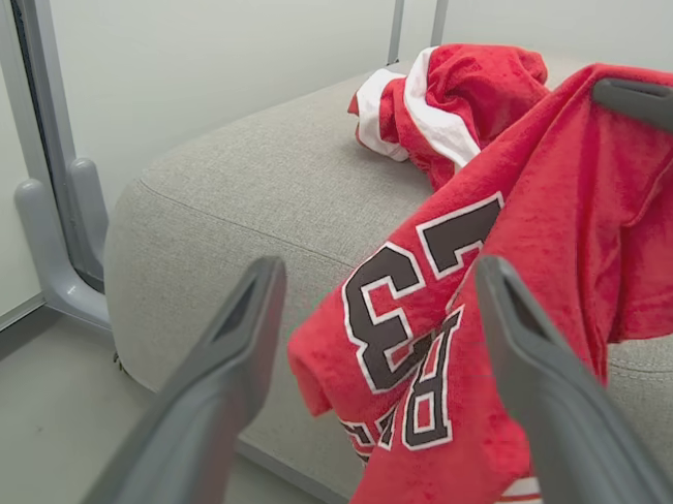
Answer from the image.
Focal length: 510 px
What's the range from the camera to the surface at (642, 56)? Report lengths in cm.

116.0 centimetres.

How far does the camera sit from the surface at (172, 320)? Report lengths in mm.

475 millimetres.

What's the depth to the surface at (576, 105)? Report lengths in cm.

19.7 centimetres.

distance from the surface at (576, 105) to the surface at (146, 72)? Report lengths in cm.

71.8 centimetres.

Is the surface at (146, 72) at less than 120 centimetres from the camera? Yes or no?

Yes.

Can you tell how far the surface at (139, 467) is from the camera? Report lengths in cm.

6.6 centimetres.

